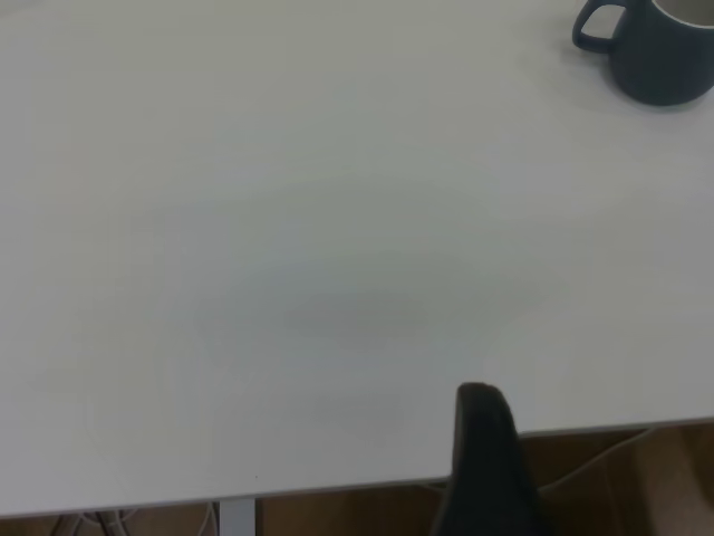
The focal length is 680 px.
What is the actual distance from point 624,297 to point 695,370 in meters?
0.068

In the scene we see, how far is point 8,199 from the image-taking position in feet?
1.775

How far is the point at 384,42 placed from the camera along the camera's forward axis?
605 millimetres

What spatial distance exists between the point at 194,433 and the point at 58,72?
13.61 inches

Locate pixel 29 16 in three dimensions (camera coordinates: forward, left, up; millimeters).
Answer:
(622, 302, 235)

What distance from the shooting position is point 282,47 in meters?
0.604

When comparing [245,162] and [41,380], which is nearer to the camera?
[41,380]

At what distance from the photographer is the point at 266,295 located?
50.4cm

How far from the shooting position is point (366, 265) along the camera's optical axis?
0.513 meters

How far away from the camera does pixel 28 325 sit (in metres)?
0.496

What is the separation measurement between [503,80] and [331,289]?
0.241 meters

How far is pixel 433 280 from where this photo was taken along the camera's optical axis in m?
0.507

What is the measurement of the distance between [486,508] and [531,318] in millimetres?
419

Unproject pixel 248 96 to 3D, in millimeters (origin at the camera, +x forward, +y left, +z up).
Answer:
(582, 99, 152)

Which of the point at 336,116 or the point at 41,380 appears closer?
the point at 41,380

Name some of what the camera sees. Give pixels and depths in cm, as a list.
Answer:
- grey cup [664,51]: 51.8 cm

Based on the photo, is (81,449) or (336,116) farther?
(336,116)

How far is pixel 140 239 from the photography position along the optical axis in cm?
52.5
